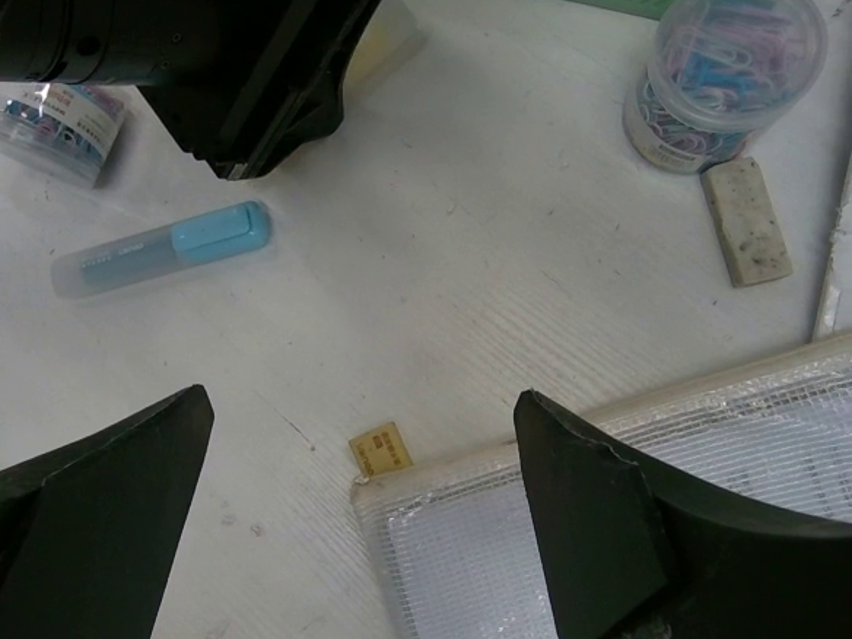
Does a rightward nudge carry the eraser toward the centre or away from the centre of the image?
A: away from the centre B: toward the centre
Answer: A: away from the centre
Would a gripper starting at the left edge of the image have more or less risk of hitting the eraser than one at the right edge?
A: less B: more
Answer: A: less
